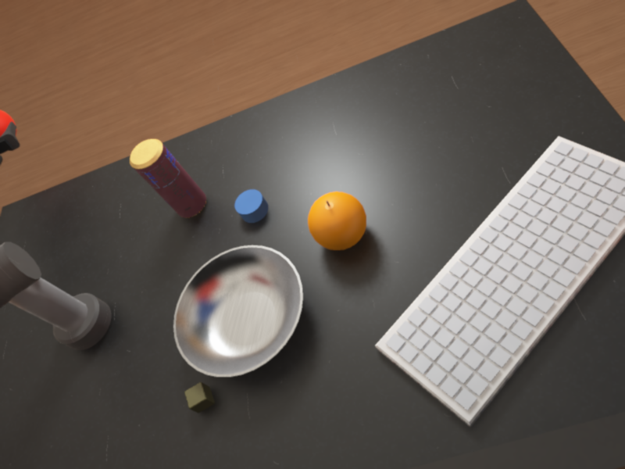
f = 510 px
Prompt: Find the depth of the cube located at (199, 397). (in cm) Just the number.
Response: 60.5

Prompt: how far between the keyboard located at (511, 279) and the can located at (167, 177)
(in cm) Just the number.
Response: 47.5

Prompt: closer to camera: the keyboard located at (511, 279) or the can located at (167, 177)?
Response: keyboard

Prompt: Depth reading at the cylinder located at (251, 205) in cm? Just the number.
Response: 73.8

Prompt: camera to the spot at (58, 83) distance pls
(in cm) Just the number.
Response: 247.7

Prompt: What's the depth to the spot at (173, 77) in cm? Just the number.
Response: 217.8

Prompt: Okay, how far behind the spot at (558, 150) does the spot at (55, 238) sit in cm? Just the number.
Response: 24.9

